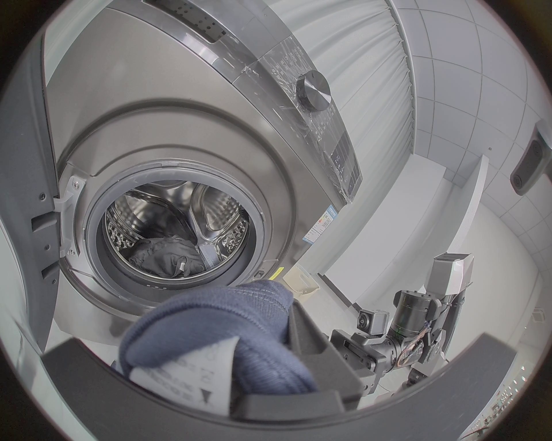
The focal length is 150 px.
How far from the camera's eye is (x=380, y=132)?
3.896 ft

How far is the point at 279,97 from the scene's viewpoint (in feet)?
0.50

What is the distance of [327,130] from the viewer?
21.8 cm

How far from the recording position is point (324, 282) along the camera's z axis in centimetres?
240.5

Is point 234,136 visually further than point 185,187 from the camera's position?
No

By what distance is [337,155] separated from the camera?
0.26 meters

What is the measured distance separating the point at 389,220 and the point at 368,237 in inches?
17.99

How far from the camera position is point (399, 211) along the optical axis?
2.01 meters

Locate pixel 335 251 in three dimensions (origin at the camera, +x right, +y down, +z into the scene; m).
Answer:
(0.915, 0.493, 2.177)

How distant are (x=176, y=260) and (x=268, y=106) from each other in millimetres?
411

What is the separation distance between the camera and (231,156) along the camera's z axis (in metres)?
0.18

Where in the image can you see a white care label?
(190,373)

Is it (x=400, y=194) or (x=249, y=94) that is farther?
(x=400, y=194)

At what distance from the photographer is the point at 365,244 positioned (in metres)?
2.20

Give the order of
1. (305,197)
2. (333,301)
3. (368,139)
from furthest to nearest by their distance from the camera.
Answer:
(333,301), (368,139), (305,197)

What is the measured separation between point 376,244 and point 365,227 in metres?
0.33

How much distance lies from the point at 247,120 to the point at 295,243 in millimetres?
281

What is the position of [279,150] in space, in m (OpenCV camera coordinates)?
(0.005, -0.100, 0.200)
